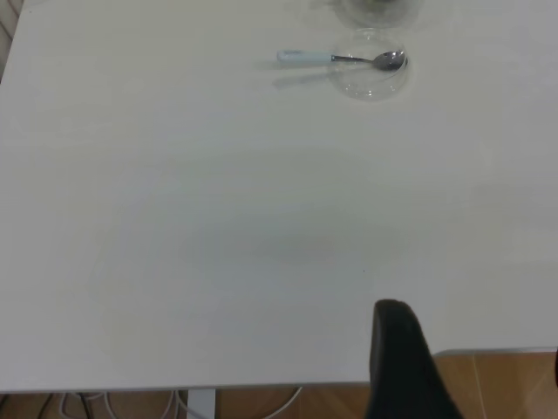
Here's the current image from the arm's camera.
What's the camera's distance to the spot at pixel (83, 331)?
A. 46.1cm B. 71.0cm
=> A.
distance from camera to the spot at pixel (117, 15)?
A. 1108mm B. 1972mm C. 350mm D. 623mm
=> D.
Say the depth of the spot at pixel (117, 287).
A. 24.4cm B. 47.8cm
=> B.
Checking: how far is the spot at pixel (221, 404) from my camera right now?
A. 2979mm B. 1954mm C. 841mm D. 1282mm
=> D.
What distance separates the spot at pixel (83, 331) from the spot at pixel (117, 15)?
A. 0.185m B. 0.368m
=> B.
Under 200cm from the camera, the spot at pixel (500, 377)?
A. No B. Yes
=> B.
